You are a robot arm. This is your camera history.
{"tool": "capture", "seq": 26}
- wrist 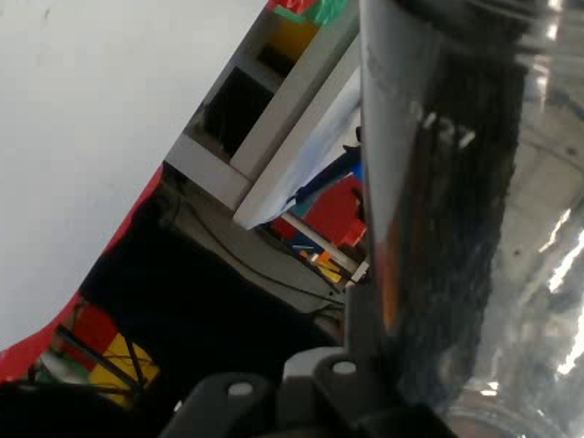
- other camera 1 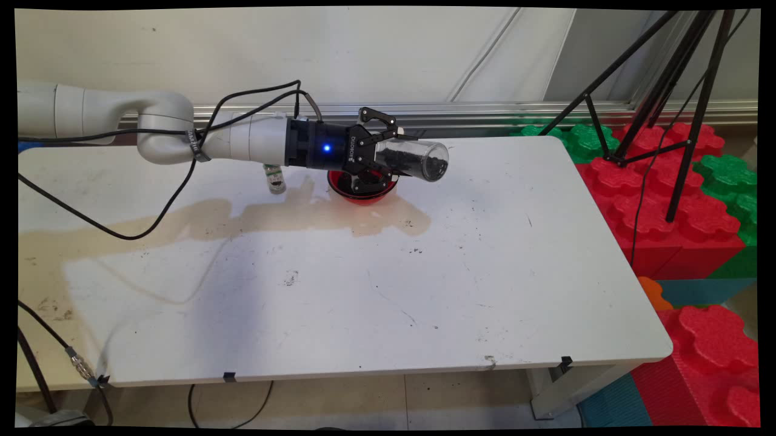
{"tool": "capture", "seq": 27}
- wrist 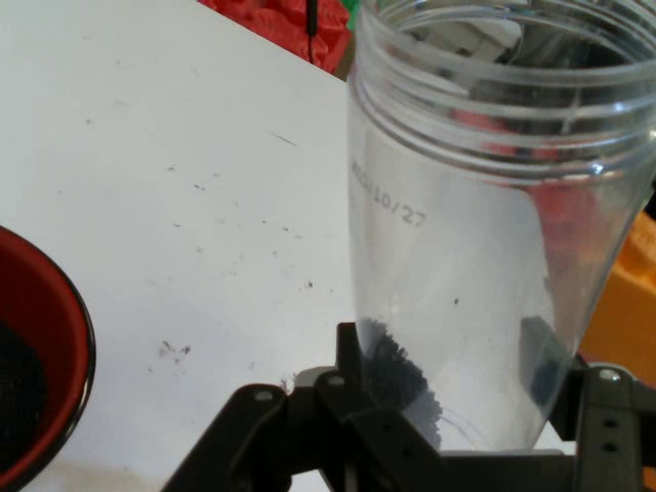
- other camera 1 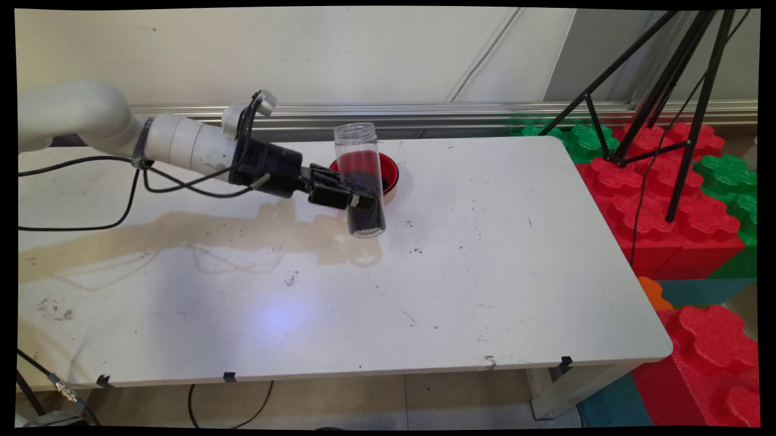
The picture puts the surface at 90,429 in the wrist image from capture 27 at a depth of 31 cm.
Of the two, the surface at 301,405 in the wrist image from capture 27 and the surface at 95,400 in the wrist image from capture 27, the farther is the surface at 95,400 in the wrist image from capture 27.
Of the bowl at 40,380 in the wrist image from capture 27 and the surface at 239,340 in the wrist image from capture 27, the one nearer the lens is the bowl at 40,380 in the wrist image from capture 27.
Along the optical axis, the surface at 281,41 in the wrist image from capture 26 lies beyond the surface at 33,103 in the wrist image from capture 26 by 179 cm.
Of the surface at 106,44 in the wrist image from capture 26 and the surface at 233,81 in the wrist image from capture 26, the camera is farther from the surface at 233,81 in the wrist image from capture 26.
